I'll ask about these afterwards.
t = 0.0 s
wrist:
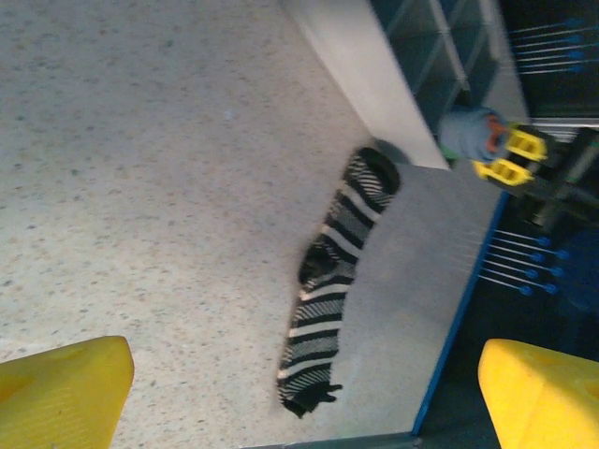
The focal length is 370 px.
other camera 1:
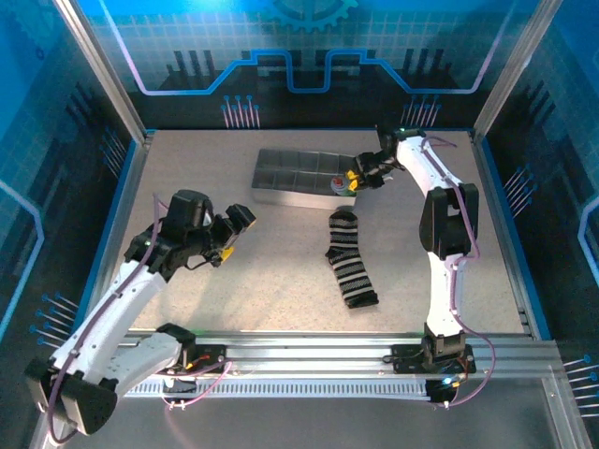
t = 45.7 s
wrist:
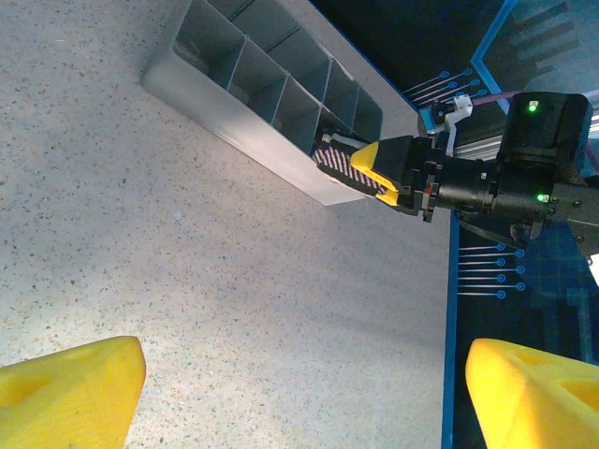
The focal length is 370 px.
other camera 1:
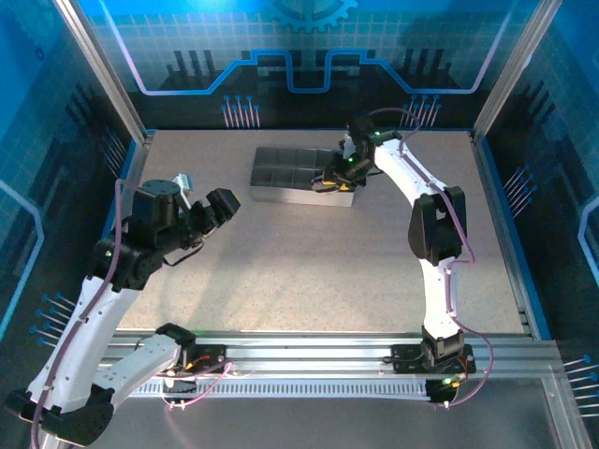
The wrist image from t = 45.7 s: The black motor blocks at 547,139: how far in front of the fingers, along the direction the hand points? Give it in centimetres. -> about 26.6 cm
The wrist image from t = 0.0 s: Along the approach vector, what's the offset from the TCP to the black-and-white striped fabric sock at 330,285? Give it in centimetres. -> about 26.2 cm
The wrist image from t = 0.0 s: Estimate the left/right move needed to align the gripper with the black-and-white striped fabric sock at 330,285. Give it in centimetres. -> 2.8 cm to the right
